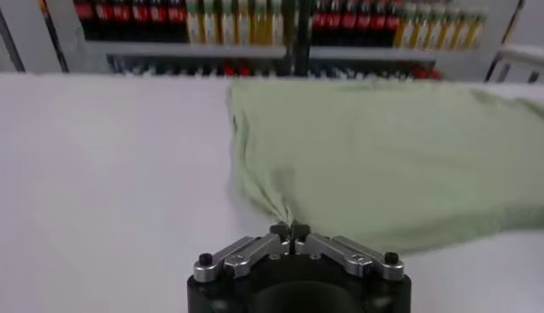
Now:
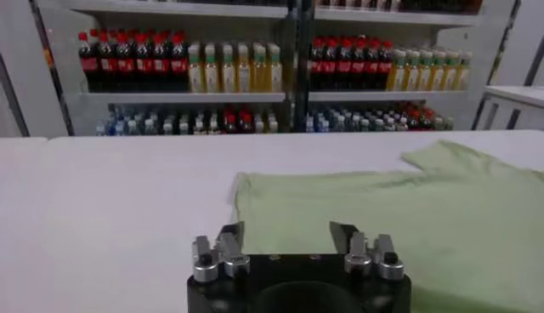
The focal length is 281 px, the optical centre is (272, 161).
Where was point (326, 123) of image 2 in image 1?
hidden
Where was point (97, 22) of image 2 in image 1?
out of view
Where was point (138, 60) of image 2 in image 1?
[134, 7]
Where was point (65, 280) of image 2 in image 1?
[40, 188]
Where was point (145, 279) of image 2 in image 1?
[115, 191]
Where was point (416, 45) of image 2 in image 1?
[430, 0]
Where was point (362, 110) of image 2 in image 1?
[366, 69]
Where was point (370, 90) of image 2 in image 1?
[375, 47]
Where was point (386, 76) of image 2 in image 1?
[393, 32]
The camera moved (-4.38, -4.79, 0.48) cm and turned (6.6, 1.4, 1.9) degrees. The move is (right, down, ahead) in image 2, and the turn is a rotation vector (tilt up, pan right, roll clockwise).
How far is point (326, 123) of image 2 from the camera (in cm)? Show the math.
Same point in image 1: hidden, so can't triangulate
Depth by eye ≈ 142.5 cm
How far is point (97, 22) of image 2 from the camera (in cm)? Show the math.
Same point in image 1: out of view, so can't triangulate
Depth by eye ≈ 136.3 cm
